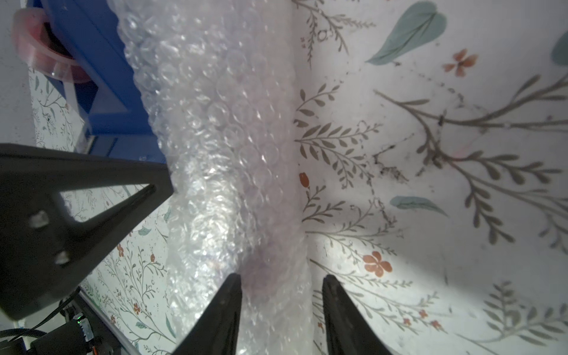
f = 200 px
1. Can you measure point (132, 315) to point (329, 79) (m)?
0.375m
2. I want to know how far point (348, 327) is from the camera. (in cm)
6.4cm
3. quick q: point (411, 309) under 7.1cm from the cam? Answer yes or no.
No
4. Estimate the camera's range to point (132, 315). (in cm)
28.0cm
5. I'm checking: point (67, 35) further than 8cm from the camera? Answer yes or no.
Yes
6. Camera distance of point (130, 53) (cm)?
9.6cm
